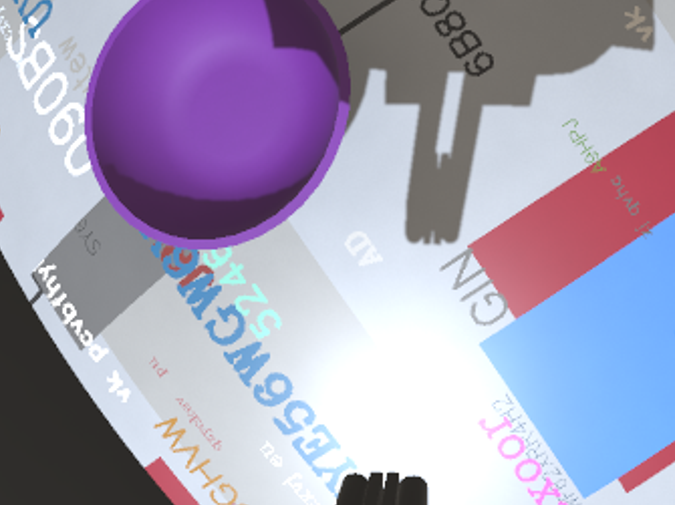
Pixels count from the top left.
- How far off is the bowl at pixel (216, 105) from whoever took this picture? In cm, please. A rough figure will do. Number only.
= 18
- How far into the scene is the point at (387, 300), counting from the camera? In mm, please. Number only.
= 182
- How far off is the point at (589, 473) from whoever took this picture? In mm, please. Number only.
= 176
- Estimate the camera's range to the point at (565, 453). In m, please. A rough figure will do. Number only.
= 0.18
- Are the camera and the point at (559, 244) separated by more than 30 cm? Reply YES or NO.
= NO
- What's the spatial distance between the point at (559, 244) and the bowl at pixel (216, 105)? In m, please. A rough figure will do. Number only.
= 0.12
